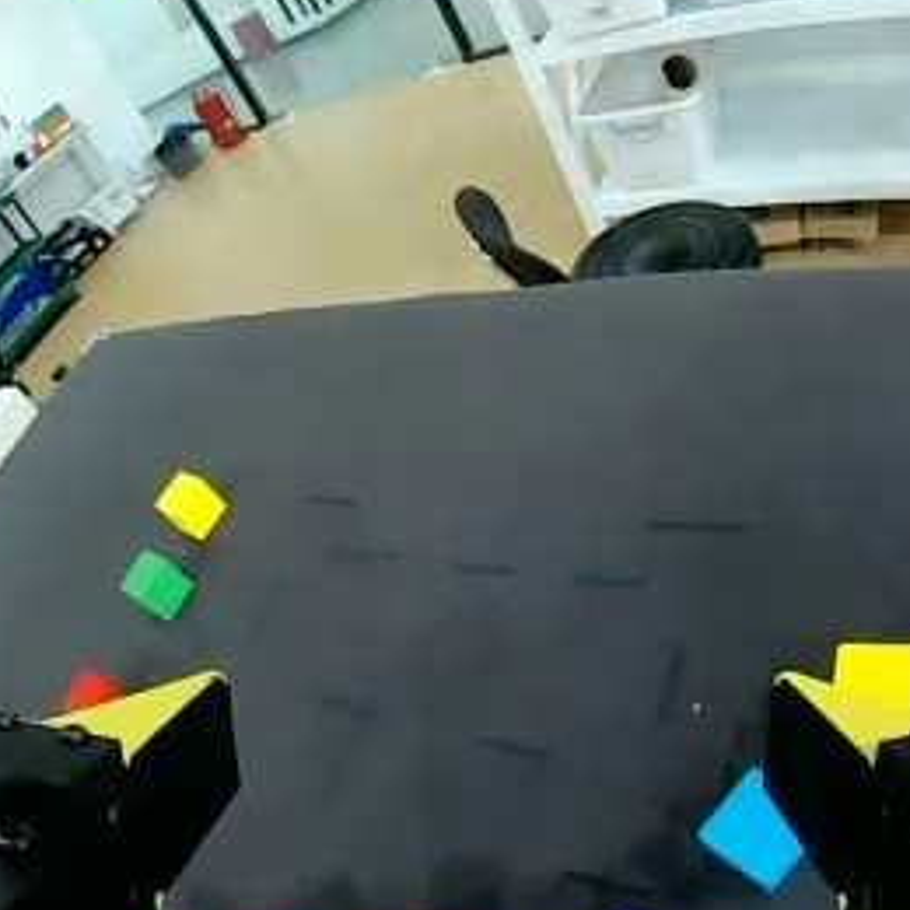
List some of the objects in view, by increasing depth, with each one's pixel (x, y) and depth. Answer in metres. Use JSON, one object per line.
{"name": "blue cube", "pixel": [747, 831], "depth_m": 0.201}
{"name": "green cube", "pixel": [166, 589], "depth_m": 0.409}
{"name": "yellow cube", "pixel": [187, 502], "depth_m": 0.446}
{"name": "white plastic bin", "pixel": [649, 134], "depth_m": 1.514}

